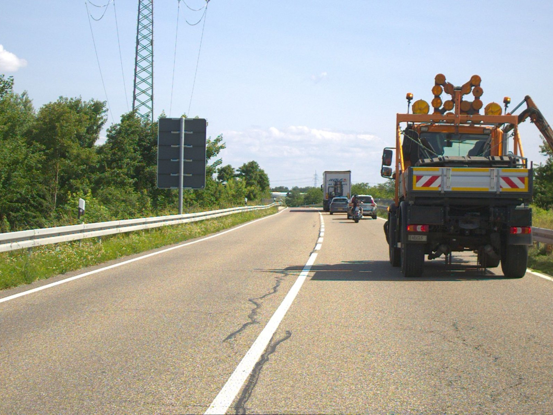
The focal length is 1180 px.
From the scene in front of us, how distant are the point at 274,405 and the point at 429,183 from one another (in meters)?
12.3

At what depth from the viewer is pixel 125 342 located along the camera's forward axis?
11.9 m

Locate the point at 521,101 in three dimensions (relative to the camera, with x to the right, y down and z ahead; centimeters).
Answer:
(479, -206, 2325)

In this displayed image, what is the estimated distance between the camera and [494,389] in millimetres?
9185

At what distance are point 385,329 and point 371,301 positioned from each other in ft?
11.3

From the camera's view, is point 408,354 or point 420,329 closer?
point 408,354

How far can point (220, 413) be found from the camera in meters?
8.27

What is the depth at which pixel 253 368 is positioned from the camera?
10327 mm

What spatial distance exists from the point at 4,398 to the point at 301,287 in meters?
10.5

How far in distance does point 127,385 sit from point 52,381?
65 cm

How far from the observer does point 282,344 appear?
38.8 feet

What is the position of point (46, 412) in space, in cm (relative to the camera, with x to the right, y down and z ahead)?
(-159, 141, 815)

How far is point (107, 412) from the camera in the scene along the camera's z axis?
8.19 metres

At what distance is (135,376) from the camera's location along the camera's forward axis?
976cm

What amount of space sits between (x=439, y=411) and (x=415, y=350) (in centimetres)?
326

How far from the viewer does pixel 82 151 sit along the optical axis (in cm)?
5376

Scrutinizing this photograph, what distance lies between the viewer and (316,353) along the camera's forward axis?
11269 mm

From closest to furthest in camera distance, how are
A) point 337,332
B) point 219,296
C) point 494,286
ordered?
point 337,332
point 219,296
point 494,286

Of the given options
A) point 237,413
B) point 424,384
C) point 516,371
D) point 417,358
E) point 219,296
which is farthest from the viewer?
point 219,296

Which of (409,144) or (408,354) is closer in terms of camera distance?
(408,354)

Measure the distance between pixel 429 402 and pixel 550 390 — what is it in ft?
3.44

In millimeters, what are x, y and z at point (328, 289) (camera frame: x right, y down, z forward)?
(814, 1284, 18729)

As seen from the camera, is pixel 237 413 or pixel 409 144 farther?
pixel 409 144
